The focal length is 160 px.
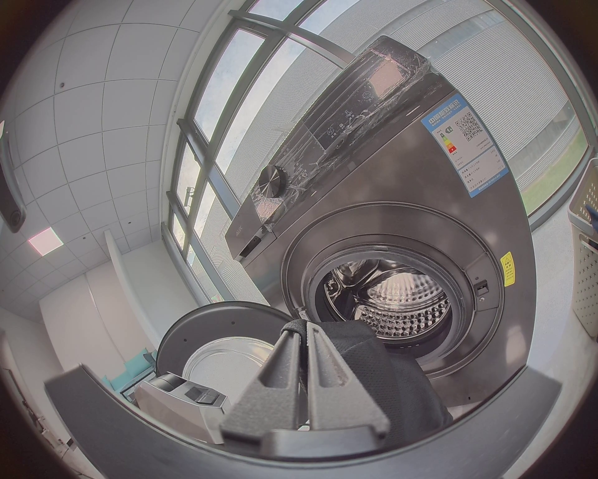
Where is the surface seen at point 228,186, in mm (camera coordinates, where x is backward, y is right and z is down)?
(-1571, -740, -562)

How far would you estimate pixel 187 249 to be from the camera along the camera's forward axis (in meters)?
2.935

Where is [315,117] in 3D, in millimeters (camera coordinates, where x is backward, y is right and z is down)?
(-201, 23, -178)

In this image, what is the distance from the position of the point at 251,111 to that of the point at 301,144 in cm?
136.0

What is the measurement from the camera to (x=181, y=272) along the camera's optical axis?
124.22 inches

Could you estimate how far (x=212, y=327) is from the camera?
0.323m

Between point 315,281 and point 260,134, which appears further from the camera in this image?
point 260,134

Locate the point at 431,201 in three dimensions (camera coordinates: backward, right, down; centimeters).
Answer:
(-16.2, 16.2, -4.7)

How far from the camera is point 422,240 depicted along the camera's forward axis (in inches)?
7.55

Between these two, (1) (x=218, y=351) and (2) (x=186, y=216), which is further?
(2) (x=186, y=216)

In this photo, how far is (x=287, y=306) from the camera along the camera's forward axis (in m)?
0.412

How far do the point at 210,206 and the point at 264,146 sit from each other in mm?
1172

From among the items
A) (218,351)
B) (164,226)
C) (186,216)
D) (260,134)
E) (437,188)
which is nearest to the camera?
(437,188)

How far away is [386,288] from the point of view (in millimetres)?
548

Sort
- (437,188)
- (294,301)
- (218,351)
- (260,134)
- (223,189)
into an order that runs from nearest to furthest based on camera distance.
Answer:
1. (437,188)
2. (218,351)
3. (294,301)
4. (260,134)
5. (223,189)

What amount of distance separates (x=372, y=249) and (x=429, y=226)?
9.0 centimetres

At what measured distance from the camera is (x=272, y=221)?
318 millimetres

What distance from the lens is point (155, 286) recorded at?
108.82 inches

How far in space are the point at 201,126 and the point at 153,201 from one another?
1955 mm

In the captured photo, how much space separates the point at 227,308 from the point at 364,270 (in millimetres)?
473

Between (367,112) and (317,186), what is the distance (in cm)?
12.3

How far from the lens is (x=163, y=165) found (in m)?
1.988

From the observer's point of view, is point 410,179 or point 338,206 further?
point 338,206
